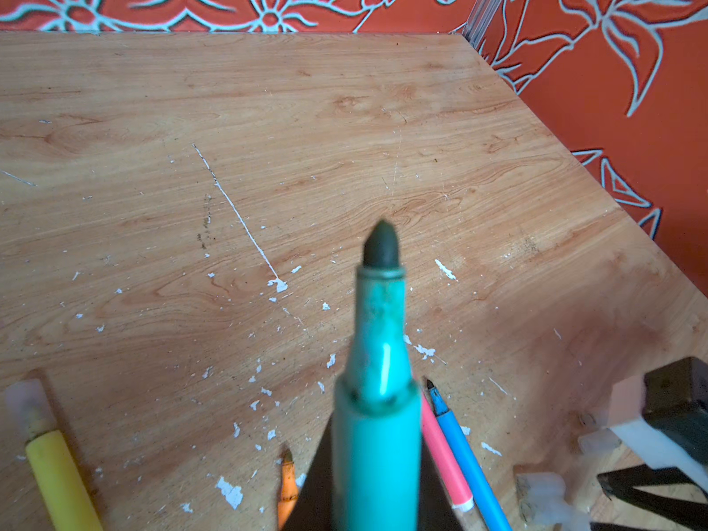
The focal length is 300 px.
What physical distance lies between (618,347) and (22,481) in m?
0.517

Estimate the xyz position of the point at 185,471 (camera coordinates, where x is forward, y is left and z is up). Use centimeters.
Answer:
(20.1, 10.9, -12.4)

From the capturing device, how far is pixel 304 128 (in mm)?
368

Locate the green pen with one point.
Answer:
[377,414]

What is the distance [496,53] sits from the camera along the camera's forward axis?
634 millimetres

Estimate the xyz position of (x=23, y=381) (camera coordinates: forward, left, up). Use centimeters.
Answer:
(19.7, 20.6, -6.7)

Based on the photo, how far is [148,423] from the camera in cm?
20.8

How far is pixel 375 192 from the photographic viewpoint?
349mm

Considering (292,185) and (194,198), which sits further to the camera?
(292,185)

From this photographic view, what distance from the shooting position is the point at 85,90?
1.031ft

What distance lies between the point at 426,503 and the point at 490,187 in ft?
1.333

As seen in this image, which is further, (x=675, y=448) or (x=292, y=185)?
(x=292, y=185)

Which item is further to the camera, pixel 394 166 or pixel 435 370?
pixel 394 166

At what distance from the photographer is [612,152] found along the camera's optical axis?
0.517 m

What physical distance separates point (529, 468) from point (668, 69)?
0.579m

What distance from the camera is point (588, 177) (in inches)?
18.90

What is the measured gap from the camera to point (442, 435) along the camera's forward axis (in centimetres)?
23.5

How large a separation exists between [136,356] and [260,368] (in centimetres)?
8.6
